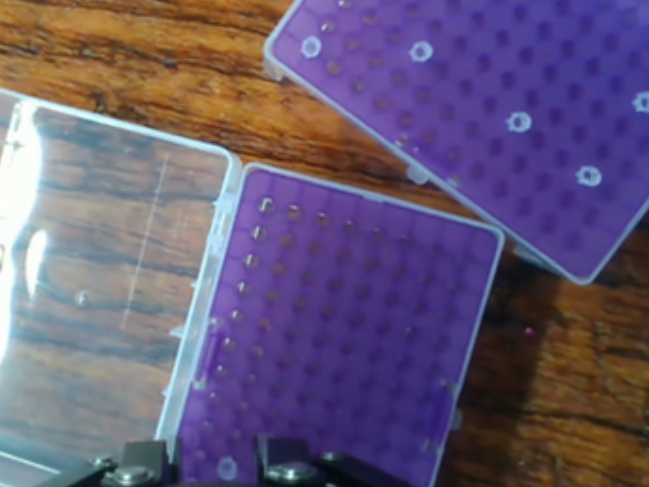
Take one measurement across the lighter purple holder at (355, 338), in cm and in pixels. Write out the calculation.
Actual size ≈ 7.9 cm
Edges: (209, 318), (461, 384)
Apparent size = sqrt((461 - 209)^2 + (384 - 318)^2) = 260 px
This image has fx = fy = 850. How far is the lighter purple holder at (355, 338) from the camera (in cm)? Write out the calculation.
Depth = focal length * actual size / apparent size = 850 * 7.9 / 260 = 25.8 cm
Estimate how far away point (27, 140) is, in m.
0.297
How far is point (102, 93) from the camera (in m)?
0.298
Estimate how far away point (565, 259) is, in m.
0.257
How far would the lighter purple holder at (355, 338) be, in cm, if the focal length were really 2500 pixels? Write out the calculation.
Depth = focal length * actual size / apparent size = 2500 * 7.9 / 260 = 76.0 cm
